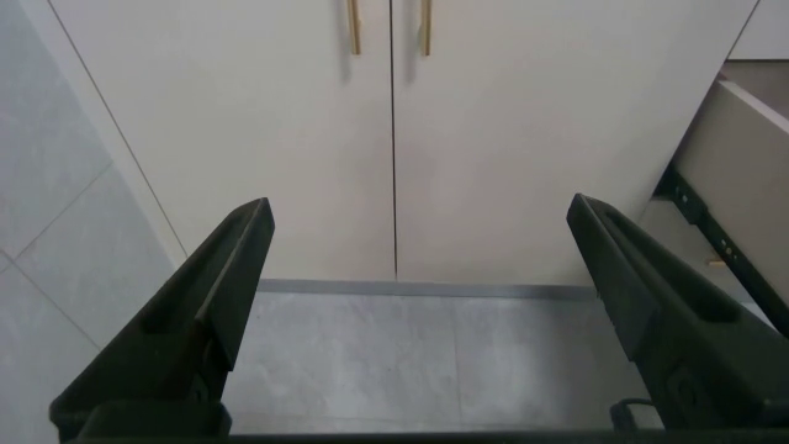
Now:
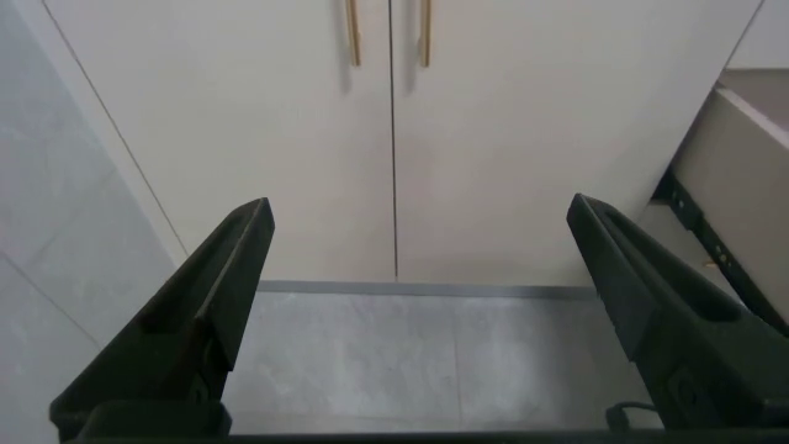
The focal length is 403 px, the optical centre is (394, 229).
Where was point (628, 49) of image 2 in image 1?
[629, 40]
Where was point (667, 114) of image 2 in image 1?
[669, 107]
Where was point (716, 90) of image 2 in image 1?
[718, 82]
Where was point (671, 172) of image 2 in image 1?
[672, 168]
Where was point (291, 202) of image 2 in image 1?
[290, 198]
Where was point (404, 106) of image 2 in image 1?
[405, 99]
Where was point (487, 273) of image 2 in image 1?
[488, 271]
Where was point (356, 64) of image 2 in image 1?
[356, 53]
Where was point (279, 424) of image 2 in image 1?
[276, 425]
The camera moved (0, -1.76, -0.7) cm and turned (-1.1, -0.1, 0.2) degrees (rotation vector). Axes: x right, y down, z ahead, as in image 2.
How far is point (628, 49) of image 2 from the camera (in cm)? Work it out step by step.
In image 1: (629, 40)
Lens distortion: small
Corrected for the turn = (629, 40) rotated by (1.1, 0.1, -0.2) degrees = (631, 29)
Disparity in y = 29 - 49 = -20 px
Pixels from centre = 29 - 229 = -200 px
Depth = (focal length * move down - pixels from centre * move ahead) / disparity = (403 * (-1.76) - (-200) * (-0.7)) / (-20) = (-709.28 - 140) / (-20) = -849.28 / (-20) = 42.5 cm
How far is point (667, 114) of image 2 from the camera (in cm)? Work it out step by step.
In image 1: (669, 107)
Lens distortion: small
Corrected for the turn = (669, 107) rotated by (1.1, 0.1, -0.2) degrees = (671, 97)
Disparity in y = 97 - 114 = -17 px
Pixels from centre = 97 - 229 = -132 px
Depth = (focal length * move down - pixels from centre * move ahead) / disparity = (403 * (-1.76) - (-132) * (-0.7)) / (-17) = (-709.28 - 92.4) / (-17) = -801.68 / (-17) = 47.2 cm
